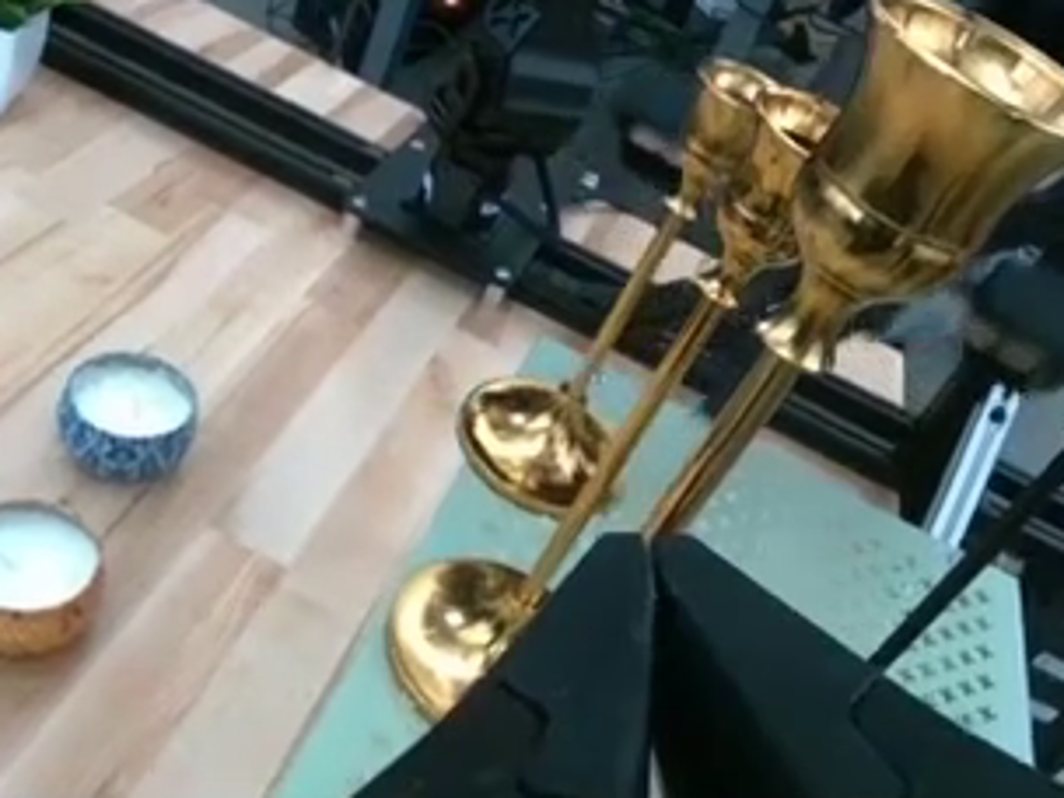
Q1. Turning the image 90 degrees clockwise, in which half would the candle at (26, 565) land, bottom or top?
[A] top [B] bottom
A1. A

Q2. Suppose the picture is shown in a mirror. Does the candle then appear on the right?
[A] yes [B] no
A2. A

